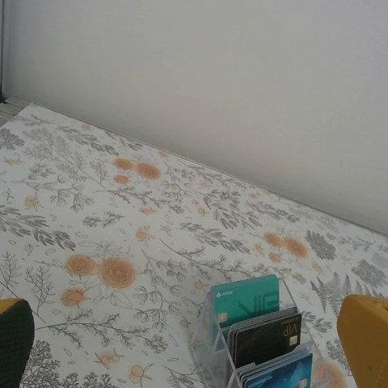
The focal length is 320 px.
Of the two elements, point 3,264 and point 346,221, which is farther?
point 346,221

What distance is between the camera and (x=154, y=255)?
0.387 m

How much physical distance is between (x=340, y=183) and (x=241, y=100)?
276mm

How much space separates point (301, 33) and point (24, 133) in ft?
1.485

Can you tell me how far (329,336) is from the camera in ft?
1.317

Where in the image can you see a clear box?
[258, 340]

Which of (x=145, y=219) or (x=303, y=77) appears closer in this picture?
(x=145, y=219)

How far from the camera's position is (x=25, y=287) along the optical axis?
11.67 inches

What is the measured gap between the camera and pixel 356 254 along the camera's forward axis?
1.863 ft

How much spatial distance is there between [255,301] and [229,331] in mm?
52

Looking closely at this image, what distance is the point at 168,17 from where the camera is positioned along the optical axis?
499 millimetres

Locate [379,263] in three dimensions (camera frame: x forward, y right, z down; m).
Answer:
(0.575, 0.327, 0.122)

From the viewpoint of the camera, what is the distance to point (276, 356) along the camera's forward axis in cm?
31.0

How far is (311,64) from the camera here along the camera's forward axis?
1.736ft

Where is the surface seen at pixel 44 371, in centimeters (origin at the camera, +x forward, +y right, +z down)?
(25.3, -12.3, 14.6)

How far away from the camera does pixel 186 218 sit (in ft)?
1.518

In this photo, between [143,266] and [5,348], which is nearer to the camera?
[5,348]

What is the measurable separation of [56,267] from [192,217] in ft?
0.677
